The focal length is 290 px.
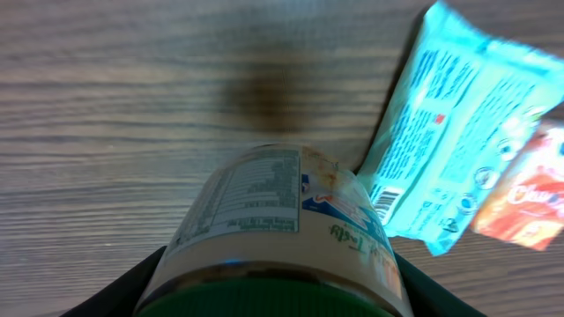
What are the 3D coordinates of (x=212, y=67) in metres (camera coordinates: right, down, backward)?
(-0.036, -0.048, -0.154)

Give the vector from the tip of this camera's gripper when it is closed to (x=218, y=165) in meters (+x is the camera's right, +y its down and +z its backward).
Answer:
(-0.037, -0.029, -0.080)

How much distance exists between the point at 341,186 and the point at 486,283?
8.46 inches

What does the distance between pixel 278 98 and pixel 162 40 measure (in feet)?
0.223

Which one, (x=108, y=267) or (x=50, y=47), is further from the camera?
(x=108, y=267)

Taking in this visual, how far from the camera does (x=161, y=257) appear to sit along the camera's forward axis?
7.5cm

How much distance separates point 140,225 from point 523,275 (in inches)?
11.25

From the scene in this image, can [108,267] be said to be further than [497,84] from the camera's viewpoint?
Yes

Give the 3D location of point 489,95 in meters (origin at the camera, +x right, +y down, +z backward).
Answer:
(0.104, -0.030, -0.140)

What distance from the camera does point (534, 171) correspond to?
0.156m

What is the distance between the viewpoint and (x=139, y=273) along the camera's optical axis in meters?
0.073

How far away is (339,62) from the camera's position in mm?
156

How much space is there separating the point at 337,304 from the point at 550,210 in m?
0.188

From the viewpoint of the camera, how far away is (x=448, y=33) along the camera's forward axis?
0.455 feet

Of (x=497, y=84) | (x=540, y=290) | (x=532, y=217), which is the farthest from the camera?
(x=540, y=290)

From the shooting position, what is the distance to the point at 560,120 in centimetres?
17.5

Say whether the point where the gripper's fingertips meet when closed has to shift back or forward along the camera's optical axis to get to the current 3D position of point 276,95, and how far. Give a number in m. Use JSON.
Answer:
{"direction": "forward", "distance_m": 0.066}

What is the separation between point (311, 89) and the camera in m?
0.161

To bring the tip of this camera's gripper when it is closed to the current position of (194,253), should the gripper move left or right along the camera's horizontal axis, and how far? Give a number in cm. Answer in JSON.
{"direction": "left", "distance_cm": 1.9}

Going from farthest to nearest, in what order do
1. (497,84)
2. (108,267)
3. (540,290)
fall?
1. (540,290)
2. (108,267)
3. (497,84)

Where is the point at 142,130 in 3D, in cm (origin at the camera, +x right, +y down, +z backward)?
(-7.9, -1.5, -16.5)

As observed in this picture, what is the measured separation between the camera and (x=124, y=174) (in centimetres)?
17.4

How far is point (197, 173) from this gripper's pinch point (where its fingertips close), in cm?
9.8

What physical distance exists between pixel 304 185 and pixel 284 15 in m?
0.105

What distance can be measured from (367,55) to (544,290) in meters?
0.240

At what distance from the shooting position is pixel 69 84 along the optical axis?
0.153 metres
